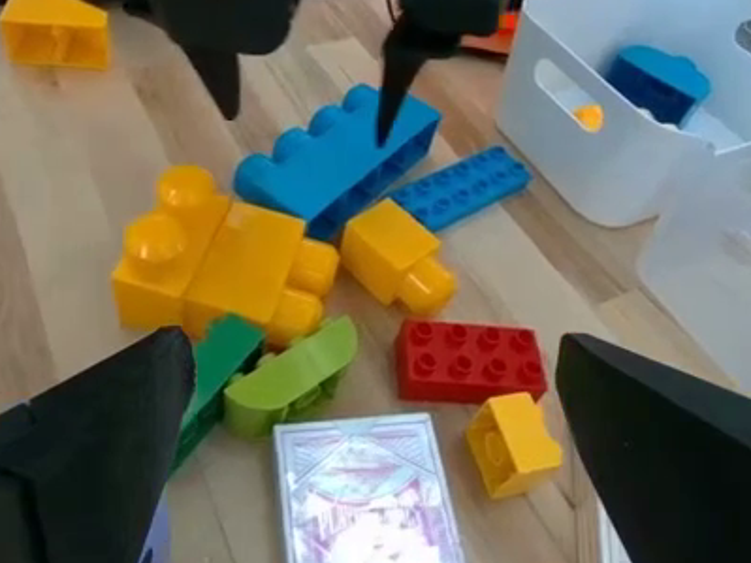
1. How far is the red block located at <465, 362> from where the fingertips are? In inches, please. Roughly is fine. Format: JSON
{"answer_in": 7}
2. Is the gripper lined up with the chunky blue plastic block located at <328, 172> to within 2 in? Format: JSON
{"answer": true}
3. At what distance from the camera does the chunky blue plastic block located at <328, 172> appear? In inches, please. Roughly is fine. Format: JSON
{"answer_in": 13}
